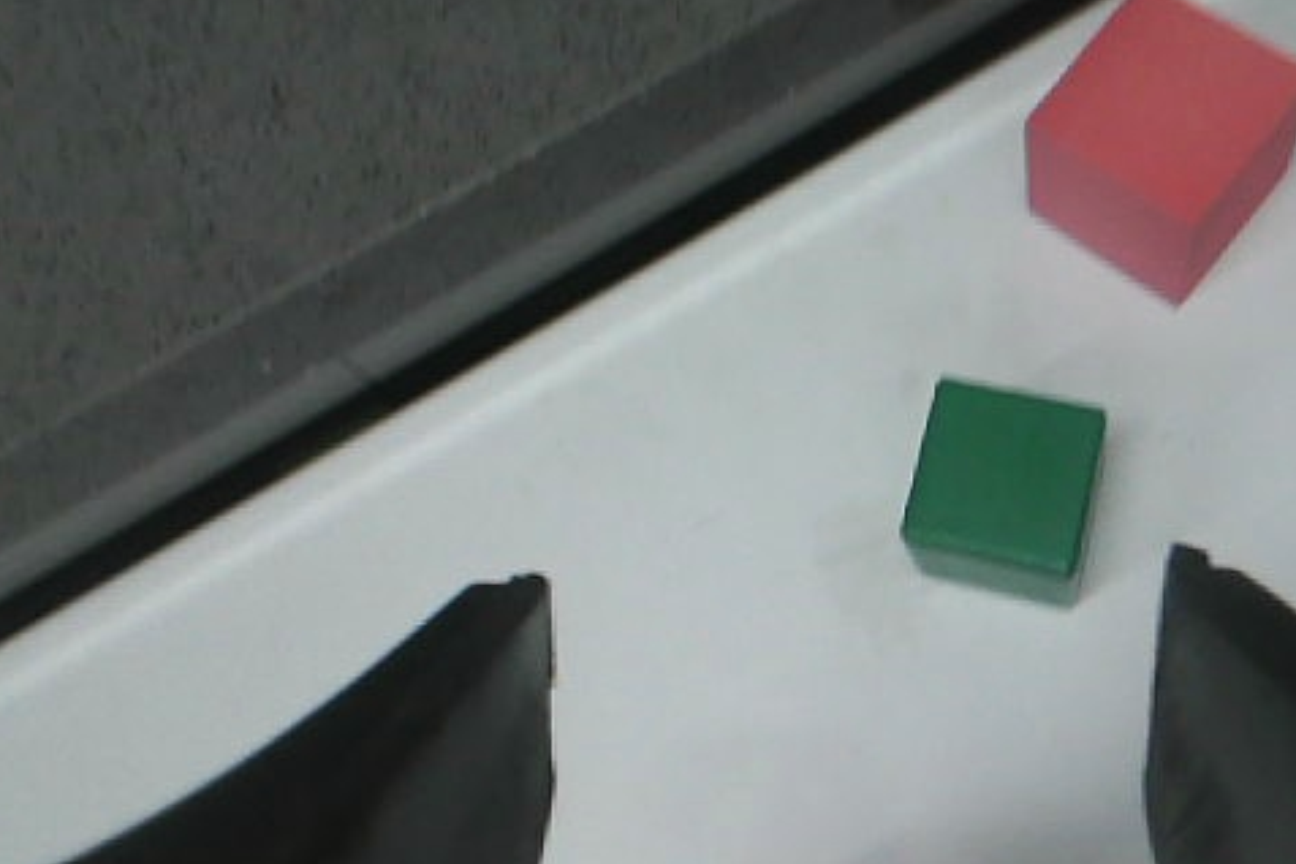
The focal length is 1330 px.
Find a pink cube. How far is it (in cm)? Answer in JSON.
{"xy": [1161, 139], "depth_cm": 39.0}
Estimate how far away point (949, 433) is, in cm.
38.0
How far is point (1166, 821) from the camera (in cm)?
11.3
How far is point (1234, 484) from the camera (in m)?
0.411
